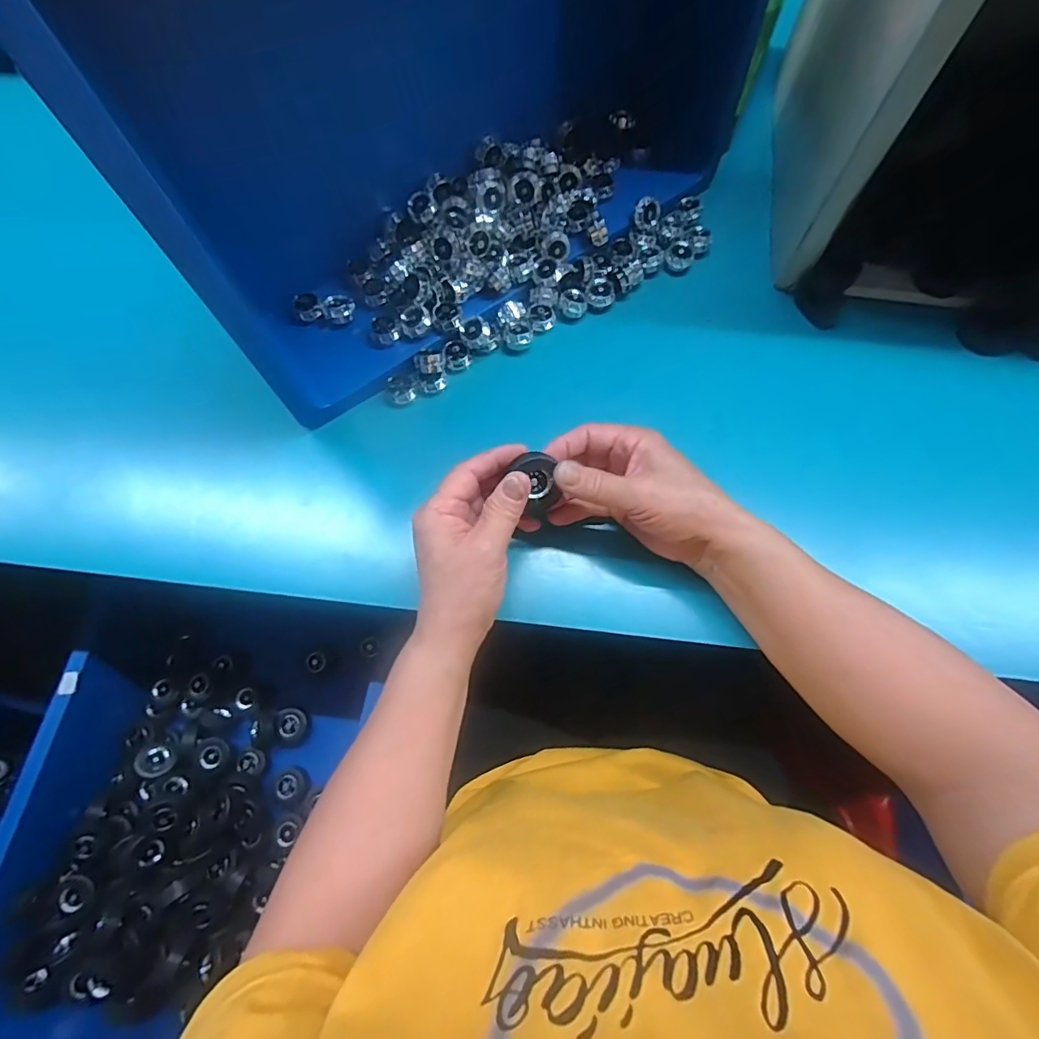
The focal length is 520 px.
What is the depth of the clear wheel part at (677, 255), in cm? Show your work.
Edges: (679, 239), (679, 274)
Physical span ~ 3.1 cm
Span in pixels = 274 - 239 = 35 px
Distance from the camera = focal length * physical span / span in pixels = 520 * 3.1 / 35 = 46.1 cm
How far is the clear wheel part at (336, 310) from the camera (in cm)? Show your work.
Edges: (322, 309), (354, 309)
Physical span ~ 2.7 cm
Span in pixels = 354 - 322 = 32 px
Distance from the camera = focal length * physical span / span in pixels = 520 * 2.7 / 32 = 43.9 cm
